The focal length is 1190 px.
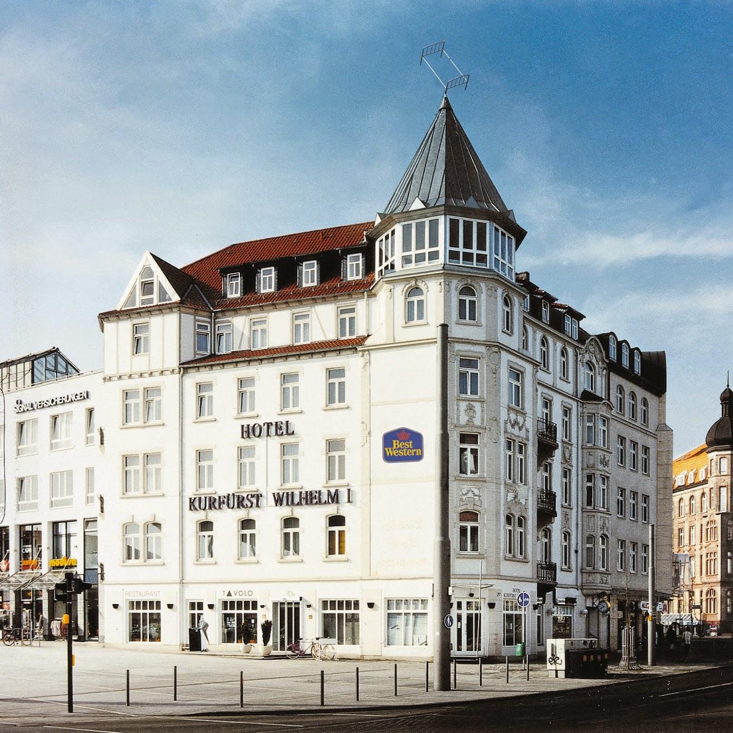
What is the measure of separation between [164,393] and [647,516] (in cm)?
3374

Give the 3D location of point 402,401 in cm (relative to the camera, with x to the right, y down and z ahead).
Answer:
(163, 156, 5362)

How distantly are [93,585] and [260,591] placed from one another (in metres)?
13.3

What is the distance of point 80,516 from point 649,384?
37224mm

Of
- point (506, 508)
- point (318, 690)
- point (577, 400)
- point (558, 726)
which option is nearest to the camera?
point (558, 726)

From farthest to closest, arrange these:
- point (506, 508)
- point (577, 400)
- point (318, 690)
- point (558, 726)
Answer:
point (577, 400), point (506, 508), point (318, 690), point (558, 726)

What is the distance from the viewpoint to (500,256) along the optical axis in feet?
181

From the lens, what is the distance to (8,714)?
1104 inches

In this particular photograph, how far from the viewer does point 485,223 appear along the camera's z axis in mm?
53906

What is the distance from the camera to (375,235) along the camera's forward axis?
5688 centimetres

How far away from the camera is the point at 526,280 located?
6481cm

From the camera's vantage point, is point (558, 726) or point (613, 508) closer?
point (558, 726)

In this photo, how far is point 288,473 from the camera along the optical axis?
57.1 metres

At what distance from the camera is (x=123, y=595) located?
60.3 m

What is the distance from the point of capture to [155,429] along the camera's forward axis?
60344 mm

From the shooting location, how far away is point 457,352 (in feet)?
174

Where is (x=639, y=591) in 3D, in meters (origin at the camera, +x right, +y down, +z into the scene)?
(16.75, 13.79, 73.19)

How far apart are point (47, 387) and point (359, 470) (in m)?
24.5

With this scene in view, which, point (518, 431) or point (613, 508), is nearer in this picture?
point (518, 431)

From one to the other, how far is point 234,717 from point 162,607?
1276 inches

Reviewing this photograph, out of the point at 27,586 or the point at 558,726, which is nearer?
the point at 558,726

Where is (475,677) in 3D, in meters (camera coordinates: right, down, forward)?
(3.74, 10.64, 40.94)

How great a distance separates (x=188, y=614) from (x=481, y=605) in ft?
49.8
